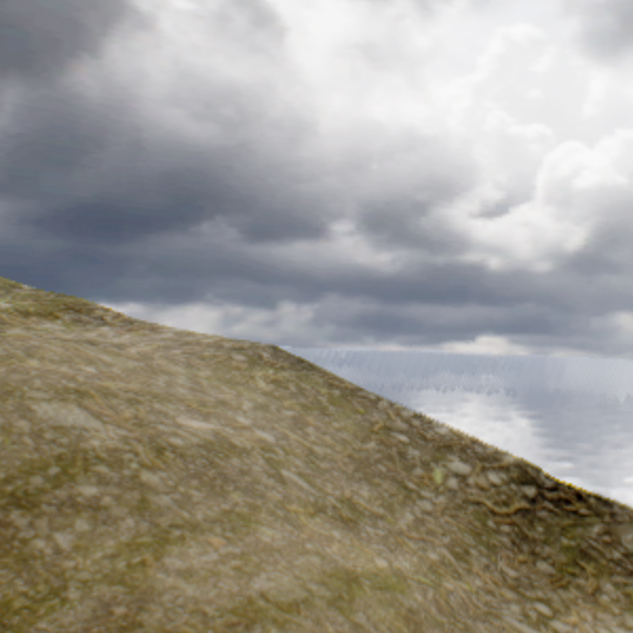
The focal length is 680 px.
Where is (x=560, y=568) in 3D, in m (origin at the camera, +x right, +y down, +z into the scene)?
(9.74, 9.65, 27.33)

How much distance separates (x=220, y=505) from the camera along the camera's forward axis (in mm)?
19235

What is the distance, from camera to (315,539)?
1974cm

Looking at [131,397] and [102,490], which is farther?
[131,397]

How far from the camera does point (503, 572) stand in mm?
25821

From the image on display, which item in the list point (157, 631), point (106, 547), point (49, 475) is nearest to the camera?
point (157, 631)

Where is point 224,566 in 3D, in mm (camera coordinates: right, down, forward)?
(-1688, 5043, 15960)

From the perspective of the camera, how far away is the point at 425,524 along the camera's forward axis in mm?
26400

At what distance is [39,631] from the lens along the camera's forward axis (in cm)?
1322

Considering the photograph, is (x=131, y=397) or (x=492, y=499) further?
(x=492, y=499)

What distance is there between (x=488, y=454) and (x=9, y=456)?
850 inches

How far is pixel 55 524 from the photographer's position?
16106mm

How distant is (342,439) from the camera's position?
101ft

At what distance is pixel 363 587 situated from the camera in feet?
58.7

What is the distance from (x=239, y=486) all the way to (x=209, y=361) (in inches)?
568

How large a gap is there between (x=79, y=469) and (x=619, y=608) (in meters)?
19.8

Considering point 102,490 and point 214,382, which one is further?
point 214,382

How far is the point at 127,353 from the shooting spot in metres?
30.2

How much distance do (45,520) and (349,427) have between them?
58.6ft

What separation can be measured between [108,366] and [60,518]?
35.4 feet

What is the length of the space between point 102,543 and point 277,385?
62.2 ft

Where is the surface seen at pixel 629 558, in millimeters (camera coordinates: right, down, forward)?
(12929, 9684, 27907)

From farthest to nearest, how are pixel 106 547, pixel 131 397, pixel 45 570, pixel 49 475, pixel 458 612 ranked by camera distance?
pixel 131 397
pixel 458 612
pixel 49 475
pixel 106 547
pixel 45 570
